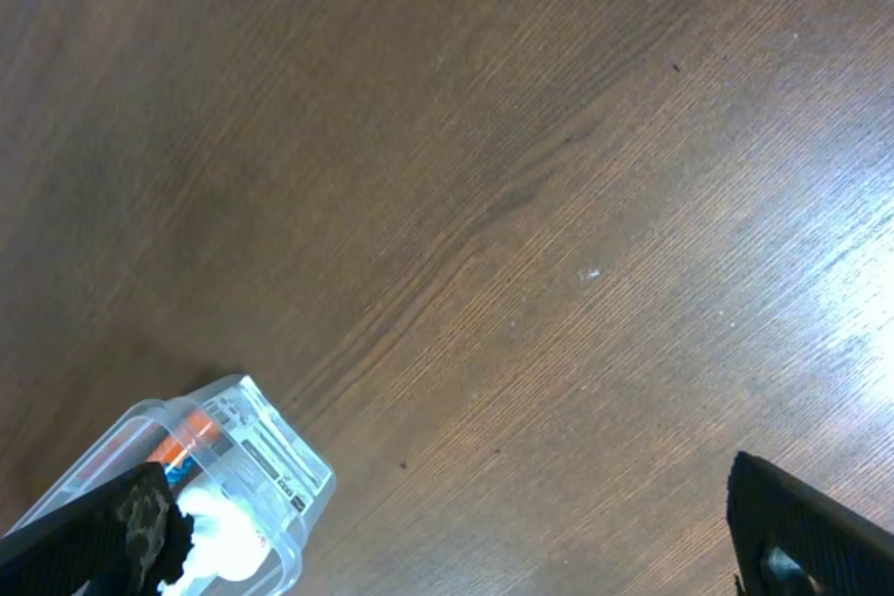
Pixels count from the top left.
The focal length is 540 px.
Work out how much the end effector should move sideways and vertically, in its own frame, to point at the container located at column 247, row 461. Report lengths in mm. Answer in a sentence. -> Move the gripper 112 mm to the left and 157 mm down.
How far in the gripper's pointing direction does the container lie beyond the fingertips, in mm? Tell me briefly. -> 183 mm along the approach axis.
